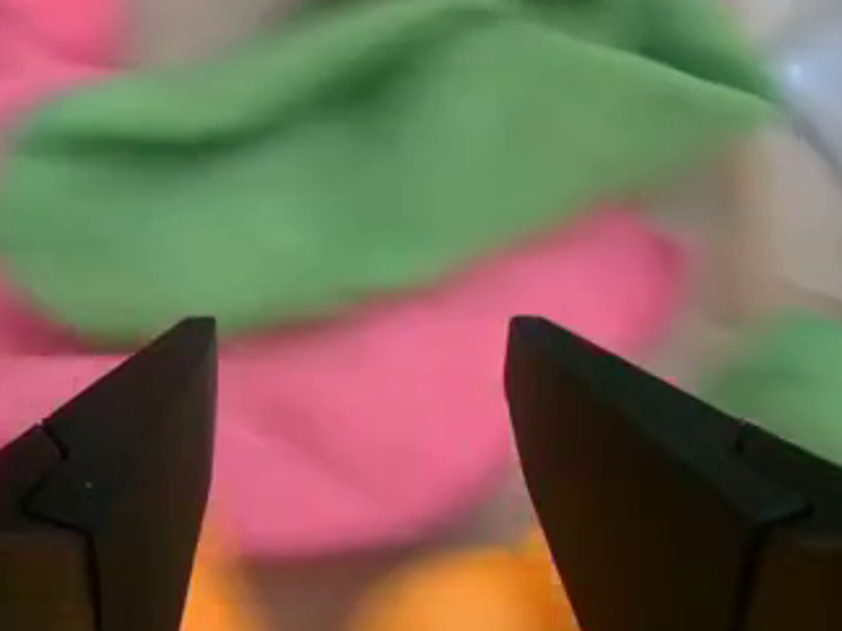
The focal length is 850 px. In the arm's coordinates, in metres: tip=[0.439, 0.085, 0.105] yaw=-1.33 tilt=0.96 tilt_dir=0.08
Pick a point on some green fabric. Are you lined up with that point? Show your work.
Green fabric: pixel (495, 84)
Spot straight below the gripper: (252, 517)
Offset right in the image ≈ 0.059 m
Offset up in the image ≈ 0.111 m
Image right, in the arm's axes = (cos(yaw), sin(yaw)) = (cos(-1.33), sin(-1.33)) = (0.238, -0.971)
Image up, in the arm's axes = (-sin(yaw), cos(yaw)) = (0.971, 0.238)
Move = offset right · image right + offset up · image up = 0.059 · (0.238, -0.971) + 0.111 · (0.971, 0.238) = (0.122, -0.031) m
Target = tip + move = (0.439, 0.085) + (0.122, -0.031) = (0.561, 0.054) m
Length of the move = √(0.122² + (-0.031)²) = 0.126 m
Lined up (within 0.02 m)? 0.126 ≥ 0.02, so no
